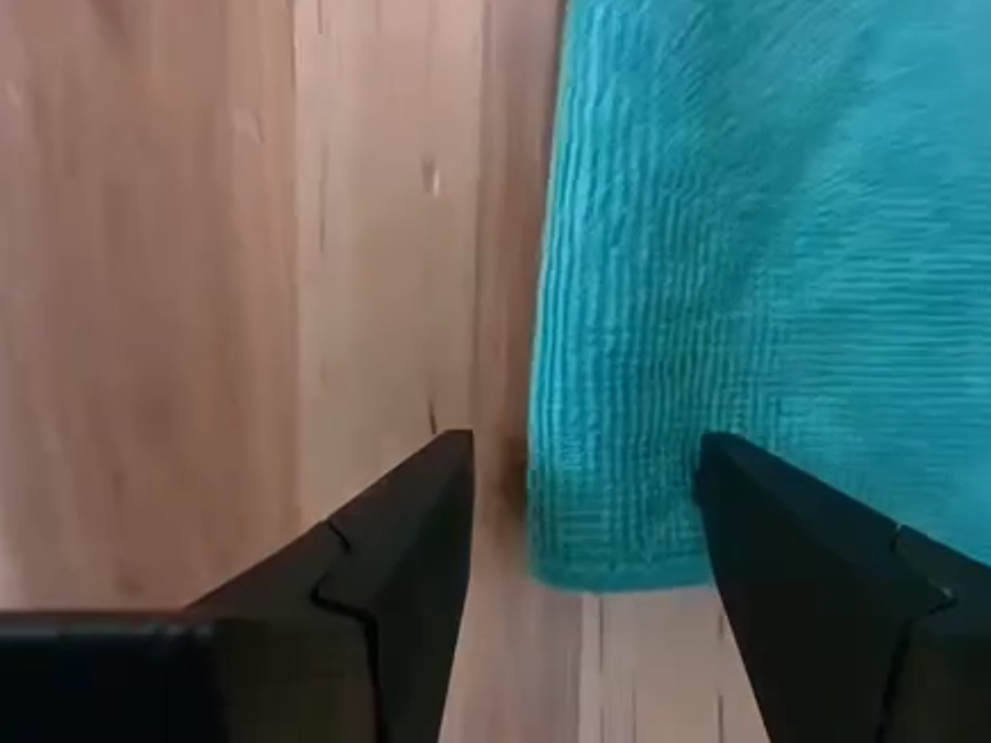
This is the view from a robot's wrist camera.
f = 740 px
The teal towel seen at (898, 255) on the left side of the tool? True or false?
False
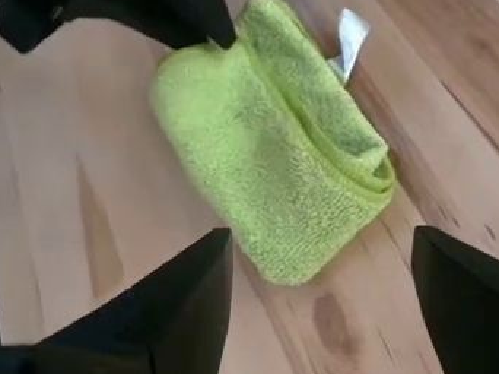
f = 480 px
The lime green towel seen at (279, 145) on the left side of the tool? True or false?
True
